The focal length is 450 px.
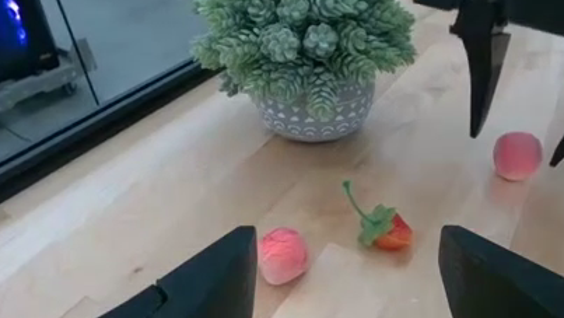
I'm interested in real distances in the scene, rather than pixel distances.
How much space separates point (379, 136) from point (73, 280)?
232 millimetres

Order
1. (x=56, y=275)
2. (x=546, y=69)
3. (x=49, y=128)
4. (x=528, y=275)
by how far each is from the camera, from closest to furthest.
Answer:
(x=528, y=275), (x=56, y=275), (x=546, y=69), (x=49, y=128)

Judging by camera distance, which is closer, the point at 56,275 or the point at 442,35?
the point at 56,275

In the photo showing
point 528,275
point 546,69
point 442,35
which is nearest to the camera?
point 528,275

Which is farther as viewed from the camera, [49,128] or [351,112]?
[49,128]

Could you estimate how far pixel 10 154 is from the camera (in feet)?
1.095

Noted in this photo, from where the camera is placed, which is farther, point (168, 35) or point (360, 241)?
point (168, 35)

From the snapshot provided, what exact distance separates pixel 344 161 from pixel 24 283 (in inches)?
8.39

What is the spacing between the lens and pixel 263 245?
0.785ft

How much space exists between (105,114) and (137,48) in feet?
7.381

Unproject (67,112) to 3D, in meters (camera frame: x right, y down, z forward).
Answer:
(-0.907, -0.195, 1.987)

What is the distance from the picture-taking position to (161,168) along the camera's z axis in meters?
0.337

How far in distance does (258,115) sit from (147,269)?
17.1cm

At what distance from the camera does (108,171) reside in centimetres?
33.7

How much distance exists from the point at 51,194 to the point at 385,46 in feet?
0.812

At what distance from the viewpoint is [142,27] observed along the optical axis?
8.903ft

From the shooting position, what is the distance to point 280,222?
283mm

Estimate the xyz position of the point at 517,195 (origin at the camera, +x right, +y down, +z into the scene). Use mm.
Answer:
(155, 24, 288)

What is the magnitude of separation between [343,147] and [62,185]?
0.204 metres

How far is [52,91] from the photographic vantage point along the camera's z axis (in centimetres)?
214.7

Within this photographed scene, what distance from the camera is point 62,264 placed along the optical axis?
0.879 ft

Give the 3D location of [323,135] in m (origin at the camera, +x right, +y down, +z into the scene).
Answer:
(0.031, -0.017, 0.331)

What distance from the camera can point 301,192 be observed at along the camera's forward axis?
30.5 cm
